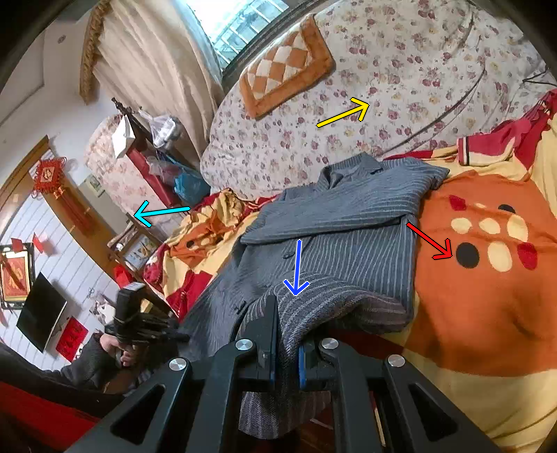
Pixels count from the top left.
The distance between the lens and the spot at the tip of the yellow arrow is 448 millimeters.
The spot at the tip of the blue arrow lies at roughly 118 millimeters from the camera.
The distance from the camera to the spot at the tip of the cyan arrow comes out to 1611 millimeters.
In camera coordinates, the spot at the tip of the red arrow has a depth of 173 millimeters.
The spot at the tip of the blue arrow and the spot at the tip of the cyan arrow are 2010 millimeters apart.
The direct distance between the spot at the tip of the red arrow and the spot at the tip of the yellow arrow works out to 478 millimeters.
